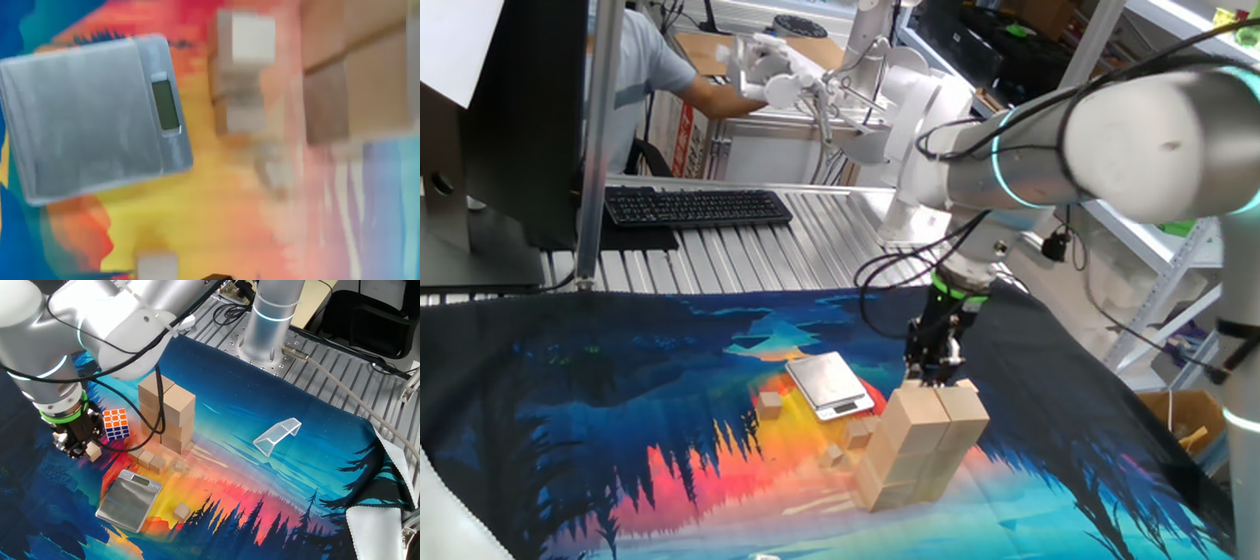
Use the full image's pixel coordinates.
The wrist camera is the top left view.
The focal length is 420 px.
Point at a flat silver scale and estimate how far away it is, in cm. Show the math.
Location: (89, 116)
Edges: (9, 135), (179, 97)
Span in the image = √((179 − 9)² + (135 − 97)²) = 174 px
Real span ≈ 12.6 cm
Distance from the camera = focal length × real span / span in the image = 420 × 12.6 / 174 = 30.4 cm
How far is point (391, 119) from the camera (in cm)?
25.1
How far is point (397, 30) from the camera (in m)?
0.243
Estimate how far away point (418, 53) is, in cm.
22.5
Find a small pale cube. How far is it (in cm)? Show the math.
Location: (158, 271)
Edges: (136, 272), (177, 272)
Span in the image = 177 − 136 = 41 px
Real span ≈ 2.9 cm
Distance from the camera = focal length × real span / span in the image = 420 × 2.9 / 41 = 29.7 cm
